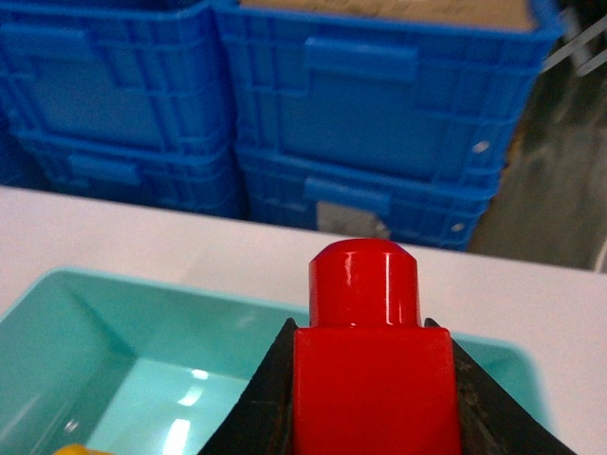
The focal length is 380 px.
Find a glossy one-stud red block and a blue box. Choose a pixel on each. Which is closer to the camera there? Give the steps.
Glossy one-stud red block: at (374, 383), depth ≈ 7.1 cm
Blue box: at (420, 101), depth ≈ 36.2 cm
Compare the depths: 7.1 < 36.2
Closer: glossy one-stud red block
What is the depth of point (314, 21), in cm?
34.7
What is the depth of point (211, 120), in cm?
44.5
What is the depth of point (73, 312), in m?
0.276
